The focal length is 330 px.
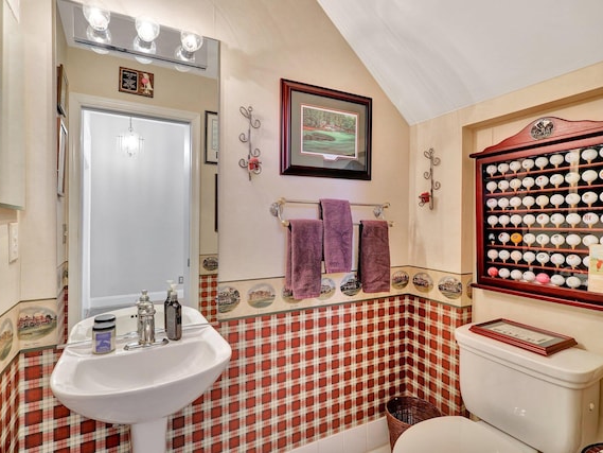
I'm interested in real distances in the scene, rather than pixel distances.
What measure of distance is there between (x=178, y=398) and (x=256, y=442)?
2.56ft

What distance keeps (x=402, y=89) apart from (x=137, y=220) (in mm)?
1512

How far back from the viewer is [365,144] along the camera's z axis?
1837 millimetres

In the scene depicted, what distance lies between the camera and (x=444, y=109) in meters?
1.80

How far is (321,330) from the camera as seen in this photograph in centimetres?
174

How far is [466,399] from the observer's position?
1.54m

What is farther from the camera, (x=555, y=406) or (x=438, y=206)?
(x=438, y=206)

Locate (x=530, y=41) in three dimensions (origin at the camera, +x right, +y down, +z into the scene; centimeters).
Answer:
(91, -73, 135)

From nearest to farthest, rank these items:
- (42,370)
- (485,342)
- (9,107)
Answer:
1. (9,107)
2. (42,370)
3. (485,342)

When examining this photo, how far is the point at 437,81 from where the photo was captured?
1698 mm

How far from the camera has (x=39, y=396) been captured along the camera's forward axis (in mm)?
1169

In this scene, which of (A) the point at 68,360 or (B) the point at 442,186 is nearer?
(A) the point at 68,360

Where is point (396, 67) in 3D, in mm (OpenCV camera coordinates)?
(496, -831, 1755)

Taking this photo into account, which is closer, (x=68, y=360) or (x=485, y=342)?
(x=68, y=360)

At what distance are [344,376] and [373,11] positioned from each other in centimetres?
185

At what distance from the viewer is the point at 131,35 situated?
1.29 metres

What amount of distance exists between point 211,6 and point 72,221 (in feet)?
3.52

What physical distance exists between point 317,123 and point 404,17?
0.60 metres

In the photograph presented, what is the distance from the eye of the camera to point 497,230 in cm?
167

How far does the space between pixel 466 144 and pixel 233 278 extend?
4.47ft

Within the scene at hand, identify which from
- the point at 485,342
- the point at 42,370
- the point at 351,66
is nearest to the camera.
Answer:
the point at 42,370

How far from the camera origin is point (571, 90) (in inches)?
53.2

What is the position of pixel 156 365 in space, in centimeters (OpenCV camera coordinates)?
(-55, 52, 123)
